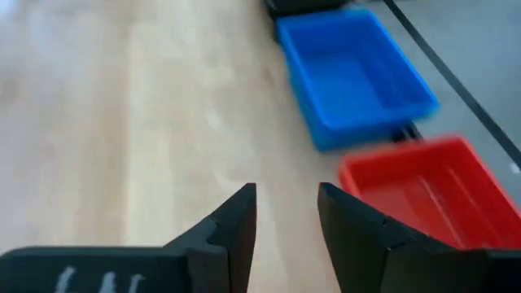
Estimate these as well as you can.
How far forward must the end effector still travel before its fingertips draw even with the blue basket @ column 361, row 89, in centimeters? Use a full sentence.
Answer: To be level with the blue basket @ column 361, row 89, the gripper must still advance 23.5 cm.
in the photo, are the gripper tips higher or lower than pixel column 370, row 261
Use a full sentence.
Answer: The gripper tips are higher in the photo.
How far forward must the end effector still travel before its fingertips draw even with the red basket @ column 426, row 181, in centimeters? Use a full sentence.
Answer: To be level with the red basket @ column 426, row 181, the gripper must still advance 14.1 cm.
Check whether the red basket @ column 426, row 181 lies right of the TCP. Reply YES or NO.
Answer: YES
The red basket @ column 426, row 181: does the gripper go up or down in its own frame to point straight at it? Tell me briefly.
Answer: Shift down.
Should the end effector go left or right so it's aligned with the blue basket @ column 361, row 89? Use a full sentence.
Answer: Relative to the end effector, the blue basket @ column 361, row 89 falls on the right.
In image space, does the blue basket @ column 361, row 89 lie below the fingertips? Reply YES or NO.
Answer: NO.
